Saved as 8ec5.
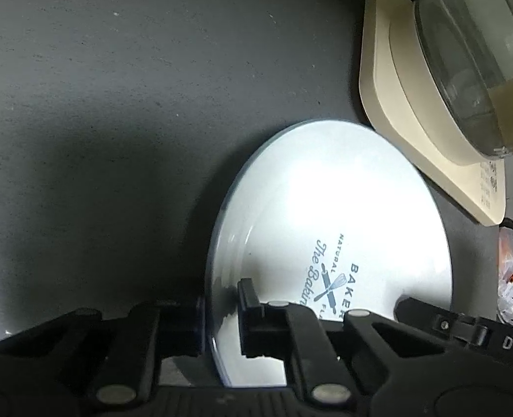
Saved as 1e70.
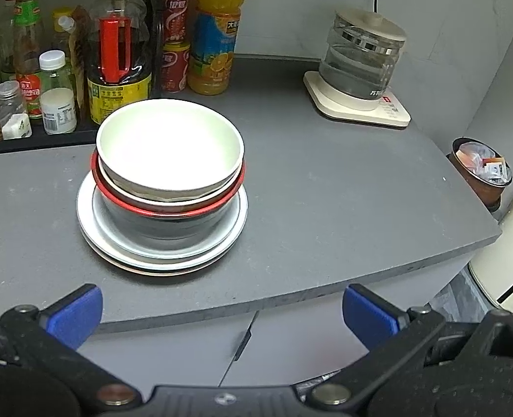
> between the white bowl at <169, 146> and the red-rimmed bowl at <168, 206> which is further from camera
white bowl
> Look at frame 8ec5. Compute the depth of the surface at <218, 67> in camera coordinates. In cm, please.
18.9
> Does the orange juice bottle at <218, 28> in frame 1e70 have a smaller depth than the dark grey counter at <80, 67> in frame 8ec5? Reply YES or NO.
NO.
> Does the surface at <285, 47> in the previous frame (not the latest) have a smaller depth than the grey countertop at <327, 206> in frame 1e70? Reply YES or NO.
YES.
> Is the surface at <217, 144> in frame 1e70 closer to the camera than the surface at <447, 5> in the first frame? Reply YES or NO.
NO.
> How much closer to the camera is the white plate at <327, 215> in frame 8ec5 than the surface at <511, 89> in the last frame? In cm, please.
77.4
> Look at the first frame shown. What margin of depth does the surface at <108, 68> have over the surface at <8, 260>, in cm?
3.3
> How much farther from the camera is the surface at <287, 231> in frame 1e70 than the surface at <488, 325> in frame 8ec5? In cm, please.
33.9
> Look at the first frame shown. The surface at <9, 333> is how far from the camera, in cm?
11.8
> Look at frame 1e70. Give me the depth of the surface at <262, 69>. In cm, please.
74.3
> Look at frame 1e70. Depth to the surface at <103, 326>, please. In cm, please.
35.7
